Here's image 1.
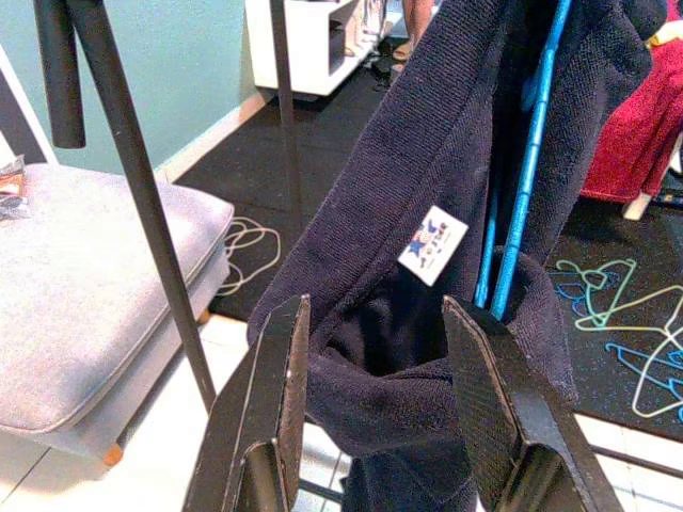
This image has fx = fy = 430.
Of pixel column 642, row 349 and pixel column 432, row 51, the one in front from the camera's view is pixel column 432, row 51.
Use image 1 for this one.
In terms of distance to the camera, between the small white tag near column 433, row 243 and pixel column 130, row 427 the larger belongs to pixel column 130, row 427.
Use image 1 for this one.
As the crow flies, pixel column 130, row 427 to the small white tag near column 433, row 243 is 97 centimeters.
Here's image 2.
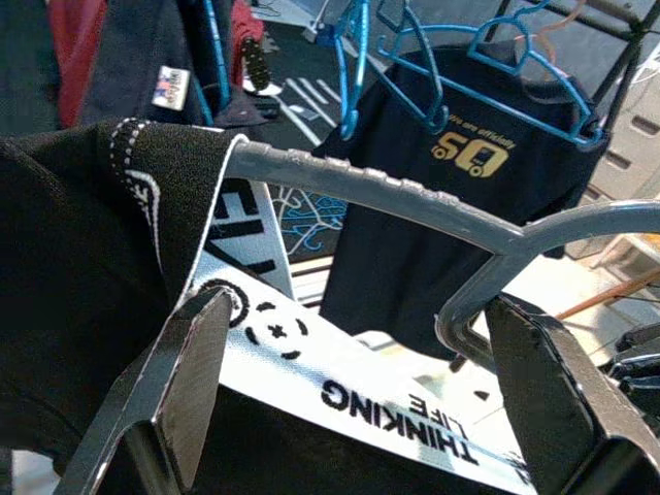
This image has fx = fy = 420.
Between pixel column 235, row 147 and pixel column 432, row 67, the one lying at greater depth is pixel column 432, row 67.
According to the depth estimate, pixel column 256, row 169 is 11 centimeters from the camera.
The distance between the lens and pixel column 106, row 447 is 6 centimeters.
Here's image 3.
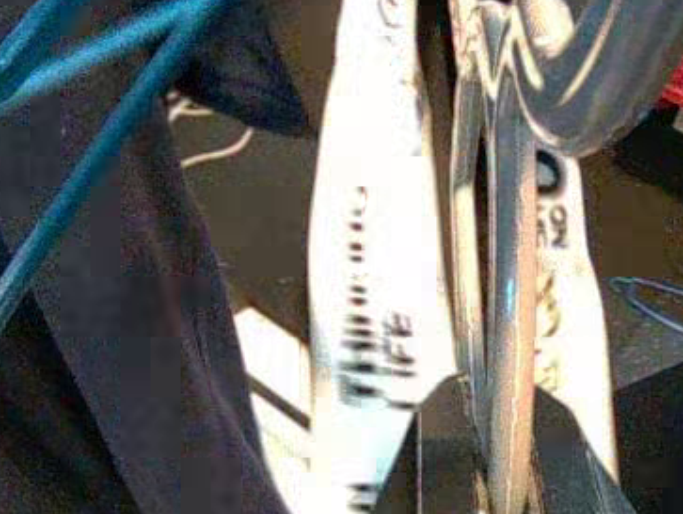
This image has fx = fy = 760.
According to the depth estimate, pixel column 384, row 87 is 15 centimeters from the camera.
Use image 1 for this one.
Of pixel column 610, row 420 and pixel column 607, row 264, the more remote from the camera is pixel column 607, row 264.
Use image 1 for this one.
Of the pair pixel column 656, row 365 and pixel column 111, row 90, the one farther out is pixel column 656, row 365.
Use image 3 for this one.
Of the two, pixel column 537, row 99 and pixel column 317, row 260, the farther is pixel column 317, row 260.
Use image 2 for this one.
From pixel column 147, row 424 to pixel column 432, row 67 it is 42 centimeters.
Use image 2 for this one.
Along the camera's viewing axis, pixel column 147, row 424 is 6 centimeters out.
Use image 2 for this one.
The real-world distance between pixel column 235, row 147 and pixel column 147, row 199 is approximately 3 centimeters.
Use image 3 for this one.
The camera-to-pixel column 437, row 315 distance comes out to 12 centimeters.
